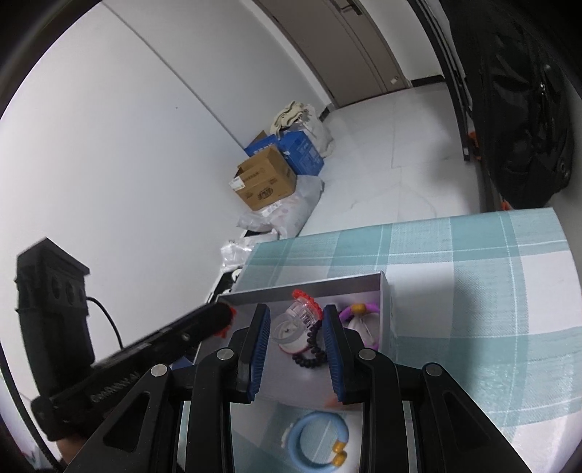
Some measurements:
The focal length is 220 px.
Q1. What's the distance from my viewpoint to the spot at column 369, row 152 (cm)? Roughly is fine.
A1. 117 cm.

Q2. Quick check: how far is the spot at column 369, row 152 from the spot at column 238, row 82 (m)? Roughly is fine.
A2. 1.00 m.

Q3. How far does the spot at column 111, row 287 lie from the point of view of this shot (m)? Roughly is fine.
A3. 0.66 m.

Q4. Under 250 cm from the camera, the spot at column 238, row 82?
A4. Yes.

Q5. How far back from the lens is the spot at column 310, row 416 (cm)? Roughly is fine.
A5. 16 cm.

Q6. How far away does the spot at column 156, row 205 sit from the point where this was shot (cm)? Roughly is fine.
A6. 83 cm.

